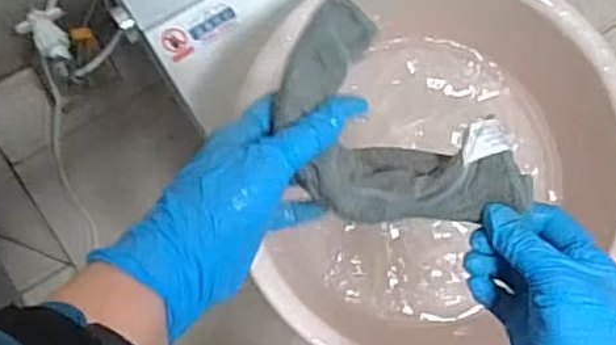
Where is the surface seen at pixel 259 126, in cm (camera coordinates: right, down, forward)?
(-2.5, -2.4, 40.8)

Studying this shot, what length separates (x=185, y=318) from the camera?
35.3 centimetres

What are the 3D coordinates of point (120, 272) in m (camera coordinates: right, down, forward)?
(-0.081, 0.044, 0.329)

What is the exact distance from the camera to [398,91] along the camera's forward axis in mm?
757

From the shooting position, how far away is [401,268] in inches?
28.78

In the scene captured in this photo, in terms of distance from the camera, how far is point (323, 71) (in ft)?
1.31

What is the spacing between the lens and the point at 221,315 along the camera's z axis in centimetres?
113.9

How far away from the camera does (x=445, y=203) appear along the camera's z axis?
416 mm

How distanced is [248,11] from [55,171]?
0.57 meters

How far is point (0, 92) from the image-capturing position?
3.904 feet

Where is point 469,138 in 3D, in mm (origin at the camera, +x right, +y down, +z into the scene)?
(92, -19, 415)

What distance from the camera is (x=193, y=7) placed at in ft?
2.55

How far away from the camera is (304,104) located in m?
0.40
